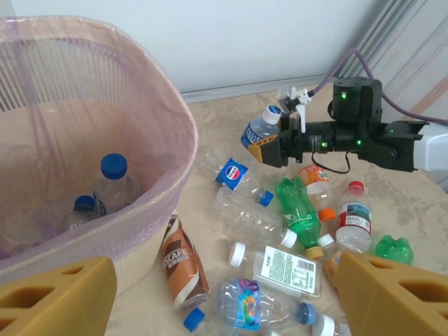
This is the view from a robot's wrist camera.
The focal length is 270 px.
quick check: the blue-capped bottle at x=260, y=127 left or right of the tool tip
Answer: right
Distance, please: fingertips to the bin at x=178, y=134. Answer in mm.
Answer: 186
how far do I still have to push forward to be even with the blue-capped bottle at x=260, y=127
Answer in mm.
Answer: 420
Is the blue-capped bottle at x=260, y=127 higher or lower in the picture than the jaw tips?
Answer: higher
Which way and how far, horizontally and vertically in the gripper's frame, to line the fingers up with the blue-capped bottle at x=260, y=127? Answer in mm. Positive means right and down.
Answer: [70, 87]
